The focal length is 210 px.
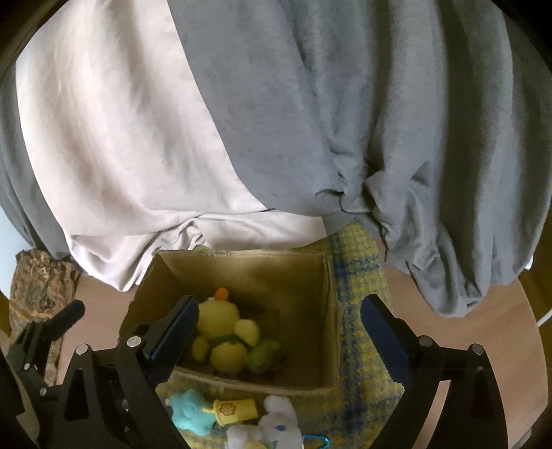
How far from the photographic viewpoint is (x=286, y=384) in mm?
251

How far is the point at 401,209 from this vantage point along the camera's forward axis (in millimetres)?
342

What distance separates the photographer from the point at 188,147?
0.32m

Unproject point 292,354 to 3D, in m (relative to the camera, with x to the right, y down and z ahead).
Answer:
(0.019, 0.174, 0.284)

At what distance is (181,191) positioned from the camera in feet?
1.12

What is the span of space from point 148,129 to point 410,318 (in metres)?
0.53

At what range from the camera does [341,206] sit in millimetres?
423

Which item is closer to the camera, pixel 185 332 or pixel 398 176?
pixel 185 332

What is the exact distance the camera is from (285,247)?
438 millimetres

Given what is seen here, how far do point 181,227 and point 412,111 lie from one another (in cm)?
46.9

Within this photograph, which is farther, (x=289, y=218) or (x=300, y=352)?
(x=289, y=218)

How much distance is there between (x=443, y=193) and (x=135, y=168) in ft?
1.85

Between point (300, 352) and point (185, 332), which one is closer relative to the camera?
point (185, 332)

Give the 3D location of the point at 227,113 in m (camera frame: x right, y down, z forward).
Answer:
(-0.078, -0.187, 0.277)

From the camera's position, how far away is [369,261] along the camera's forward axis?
0.40 metres

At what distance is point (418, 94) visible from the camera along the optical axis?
165mm

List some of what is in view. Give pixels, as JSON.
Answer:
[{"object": "mat", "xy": [359, 294]}]

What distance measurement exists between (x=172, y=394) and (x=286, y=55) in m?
0.48
